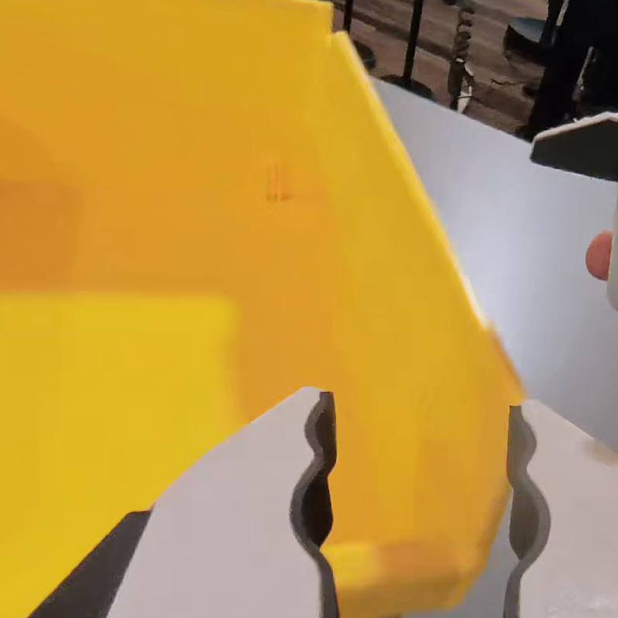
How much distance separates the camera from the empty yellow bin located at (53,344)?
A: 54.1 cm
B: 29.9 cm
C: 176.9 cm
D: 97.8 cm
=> B: 29.9 cm
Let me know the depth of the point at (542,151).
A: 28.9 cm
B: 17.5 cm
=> B: 17.5 cm
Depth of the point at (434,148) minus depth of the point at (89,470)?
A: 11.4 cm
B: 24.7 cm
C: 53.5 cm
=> B: 24.7 cm
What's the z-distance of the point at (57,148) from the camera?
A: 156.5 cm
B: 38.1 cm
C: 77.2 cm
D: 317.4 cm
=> B: 38.1 cm
